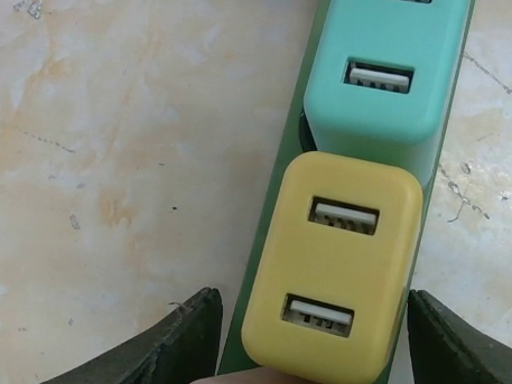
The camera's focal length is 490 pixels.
Q1. Image question: is the teal plug near 378,97 up or down from the yellow plug near 328,290?
A1. up

Q2. gripper needs to line up with the teal plug near 378,97. which way should it move sideways, left or right?
A2. right

